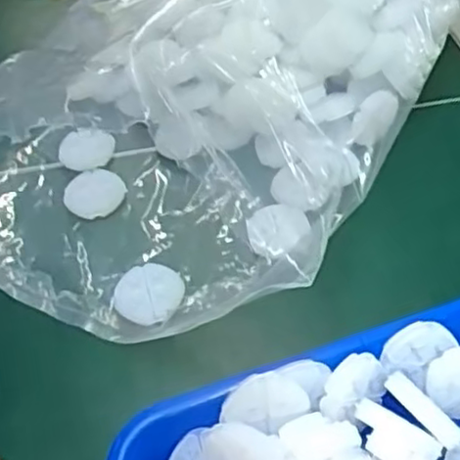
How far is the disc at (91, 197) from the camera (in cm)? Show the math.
Edges: (63, 193), (126, 193)
Real span ≈ 4.0 cm
Span in pixels = 126 − 63 = 63 px
Focal length ≈ 670 px
Depth = focal length × real span ÷ span in pixels = 670 × 4.0 ÷ 63 = 42.5 cm
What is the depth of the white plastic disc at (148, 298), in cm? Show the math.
Edges: (112, 295), (184, 294)
Real span ≈ 3.9 cm
Span in pixels = √((184 − 112)² + (295 − 294)²) = 72 px
Depth = focal length × real span ÷ span in pixels = 670 × 3.9 ÷ 72 = 36.3 cm
